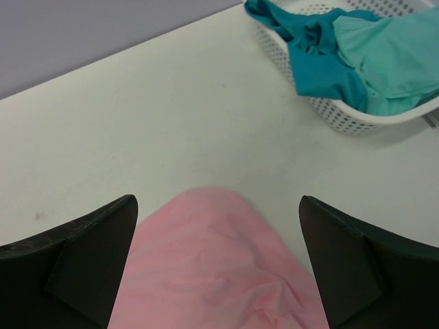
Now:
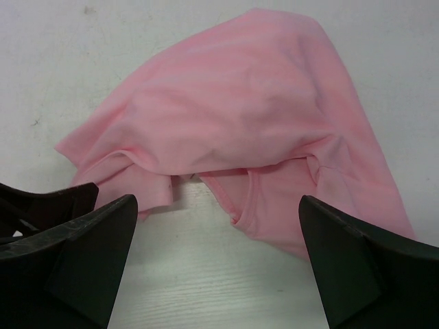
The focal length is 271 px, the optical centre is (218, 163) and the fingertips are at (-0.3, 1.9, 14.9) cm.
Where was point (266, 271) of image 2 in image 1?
out of view
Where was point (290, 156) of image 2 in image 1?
[250, 311]
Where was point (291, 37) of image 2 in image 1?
[222, 217]
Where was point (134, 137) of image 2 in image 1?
out of view
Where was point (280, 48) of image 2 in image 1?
[217, 230]
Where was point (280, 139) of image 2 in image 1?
[237, 303]
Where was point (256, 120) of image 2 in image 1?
[216, 297]
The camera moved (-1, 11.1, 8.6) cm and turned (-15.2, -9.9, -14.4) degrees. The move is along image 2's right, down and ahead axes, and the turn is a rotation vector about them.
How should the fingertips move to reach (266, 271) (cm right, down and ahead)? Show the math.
Match in image 1: out of view, so can't triangulate
Depth by eye ~ 27.7 cm
Right of the camera = (x - centre x) * depth / focal length = (266 - 218) * 27.7 / 271 = 4.9 cm
Down from the camera = (y - centre y) * depth / focal length = (271 - 163) * 27.7 / 271 = 11.0 cm
Offset = (right, down, depth) - fingertips = (4.9, 11.0, 27.7) - (-0.3, 1.9, 14.9) = (5.2, 9.1, 12.8) cm
Between the fingers? no
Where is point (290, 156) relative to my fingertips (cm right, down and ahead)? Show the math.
Match in image 1: (250, 311)
Lens distortion: small
With the camera's turn undone = (250, 311) rotated by (15.2, 9.9, 14.4) degrees = (266, 239)
Disparity in y = 239 - 156 = 83 px
Pixels from centre = 239 - 163 = 76 px
Depth = (focal length * move down - pixels from centre * move ahead) / disparity = (271 * 11.1 - 76 * 8.6) / 83 = (3008.1 - 653.6) / 83 = 2354.5 / 83 = 28.4 cm
Right of the camera = (x - centre x) * depth / focal length = (290 - 218) * 28.4 / 271 = 7.5 cm
Down from the camera = (y - centre y) * depth / focal length = (156 - 163) * 28.4 / 271 = -0.7 cm
Offset = (right, down, depth) - fingertips = (7.5, -0.7, 28.4) - (-0.3, 1.9, 14.9) = (7.8, -2.6, 13.5) cm
Between the fingers? no
